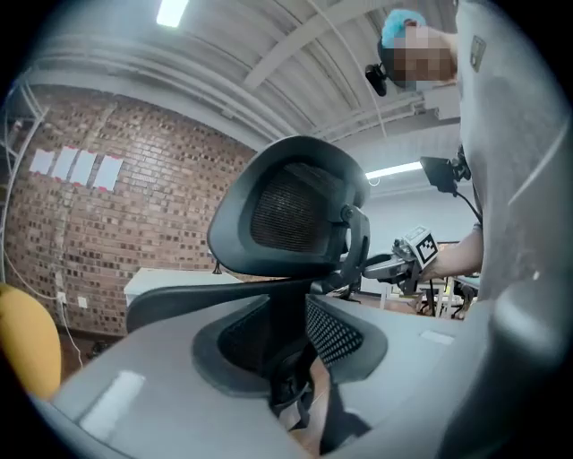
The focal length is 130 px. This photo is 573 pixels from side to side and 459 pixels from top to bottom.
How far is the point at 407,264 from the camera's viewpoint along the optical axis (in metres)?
0.238

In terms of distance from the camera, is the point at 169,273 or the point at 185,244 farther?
the point at 185,244

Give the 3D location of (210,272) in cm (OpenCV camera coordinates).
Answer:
(-74.0, 43.0, 119.9)

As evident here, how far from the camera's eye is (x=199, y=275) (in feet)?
3.331

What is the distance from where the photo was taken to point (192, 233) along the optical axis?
1140 millimetres

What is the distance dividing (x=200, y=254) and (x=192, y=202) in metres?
0.514

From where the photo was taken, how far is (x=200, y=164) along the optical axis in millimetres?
1209

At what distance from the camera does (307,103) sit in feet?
4.759

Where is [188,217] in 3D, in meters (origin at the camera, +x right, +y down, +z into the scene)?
(-0.926, -0.107, 1.120)

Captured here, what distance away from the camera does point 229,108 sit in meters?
1.179

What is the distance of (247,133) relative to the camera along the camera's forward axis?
5.336 ft

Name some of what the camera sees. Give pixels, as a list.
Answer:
- mesh backrest (295,215)

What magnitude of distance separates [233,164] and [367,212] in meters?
3.139

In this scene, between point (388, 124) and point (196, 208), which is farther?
point (388, 124)

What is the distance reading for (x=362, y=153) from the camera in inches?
87.22

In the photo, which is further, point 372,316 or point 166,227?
point 166,227

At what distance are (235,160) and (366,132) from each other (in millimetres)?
2064

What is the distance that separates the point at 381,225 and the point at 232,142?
3.373 metres
